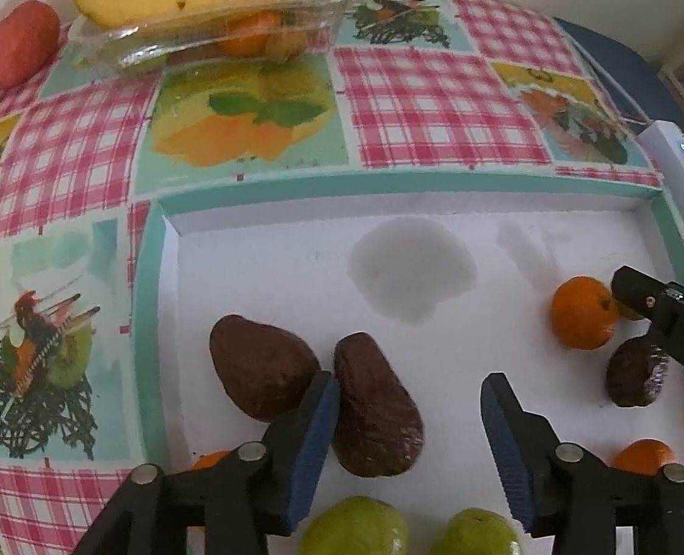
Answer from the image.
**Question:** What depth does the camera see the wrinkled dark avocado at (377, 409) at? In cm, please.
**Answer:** 12 cm

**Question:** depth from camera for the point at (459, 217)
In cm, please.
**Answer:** 18 cm

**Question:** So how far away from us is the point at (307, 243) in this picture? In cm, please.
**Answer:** 17 cm

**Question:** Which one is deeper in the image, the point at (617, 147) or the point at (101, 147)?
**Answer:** the point at (617, 147)

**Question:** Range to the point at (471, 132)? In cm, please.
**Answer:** 20 cm

